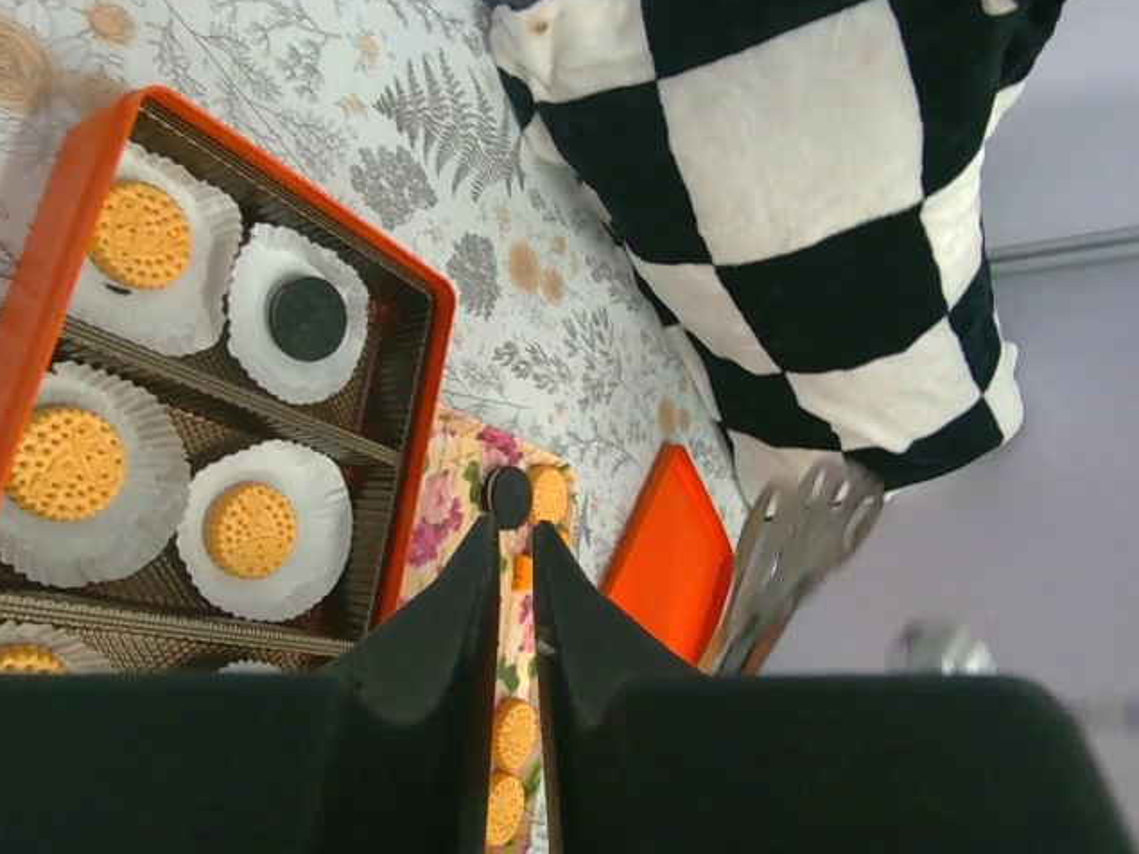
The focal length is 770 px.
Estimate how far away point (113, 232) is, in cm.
33.5
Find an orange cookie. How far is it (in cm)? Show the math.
Location: (253, 521)
Edges: (251, 483), (251, 578)
Size in pixels = 578 - 483 = 95 px
True size ~ 4.7 cm
Depth = focal length * true size / size in pixels = 770 * 4.7 / 95 = 38.1 cm
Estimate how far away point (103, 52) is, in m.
0.351
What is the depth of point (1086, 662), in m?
0.786
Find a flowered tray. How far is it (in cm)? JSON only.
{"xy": [476, 449], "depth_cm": 54.4}
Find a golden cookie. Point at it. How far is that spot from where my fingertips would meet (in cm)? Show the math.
Where the fingertips would meet: at (518, 528), depth ~ 14.9 cm
Golden cookie: at (69, 469), depth ~ 31.8 cm
Forward = object depth - fingertip depth = 31.8 - 14.9 = 16.9 cm
Right of the fingertips ~ -18.9 cm
Down from the fingertips ~ -0.3 cm
Straight-line distance = sqrt(forward**2 + right**2 + down**2) = sqrt(16.9**2 + (-18.9)**2 + (-0.3)**2) = 25.4 cm
